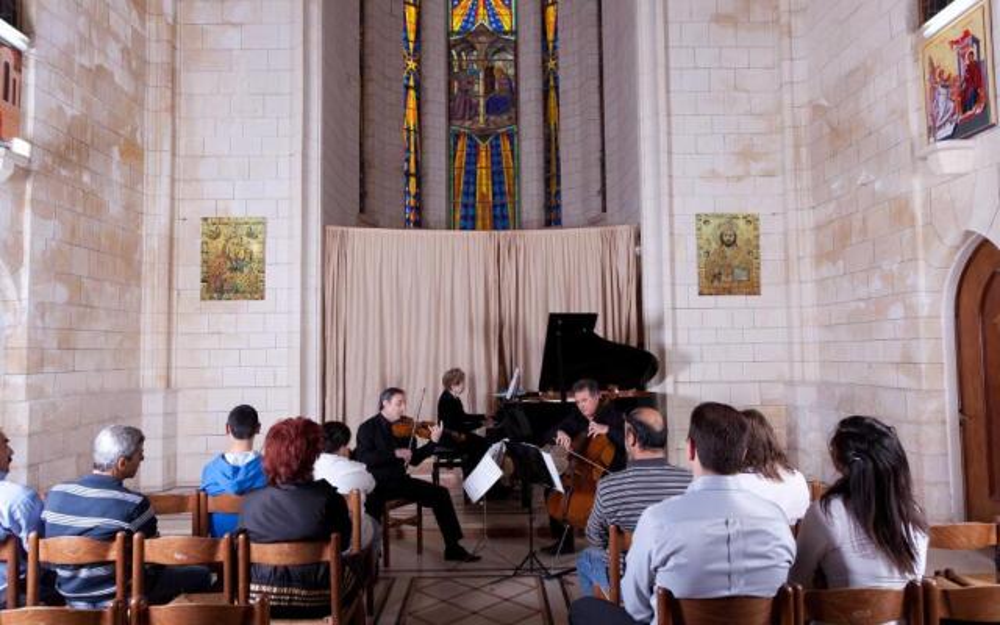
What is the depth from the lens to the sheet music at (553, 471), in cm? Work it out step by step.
Edges: (544, 449), (561, 493)
Actual size across the view ≈ 25.0 cm
Size in pixels = √((561 − 544)² + (493 − 449)²) = 47 px
Focal length ≈ 690 px
Distance = focal length × actual size ÷ size in pixels = 690 × 25.0 ÷ 47 = 367.0 cm
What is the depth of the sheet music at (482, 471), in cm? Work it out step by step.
Edges: (506, 447), (467, 498)
Actual size across the view ≈ 36.4 cm
Size in pixels = √((506 − 467)² + (498 − 447)²) = 64 px
Distance = focal length × actual size ÷ size in pixels = 690 × 36.4 ÷ 64 = 392.4 cm
